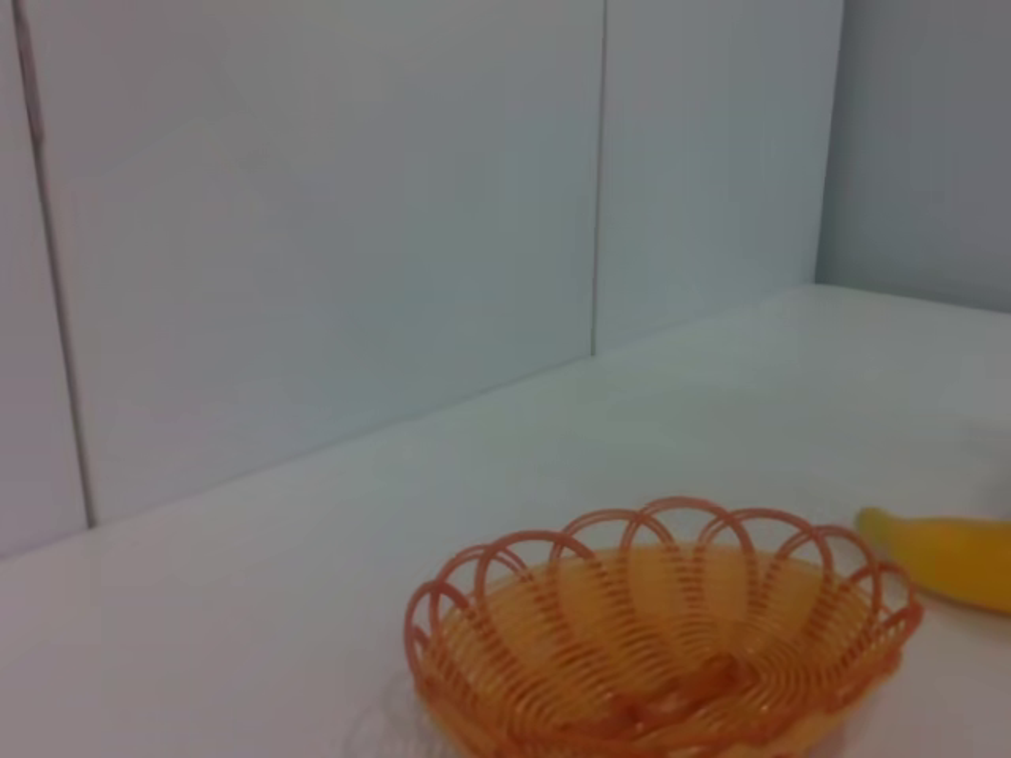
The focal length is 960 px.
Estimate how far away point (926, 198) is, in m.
0.93
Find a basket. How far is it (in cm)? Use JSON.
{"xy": [664, 638], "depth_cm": 35.2}
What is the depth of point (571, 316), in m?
0.70
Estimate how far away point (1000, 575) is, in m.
0.39
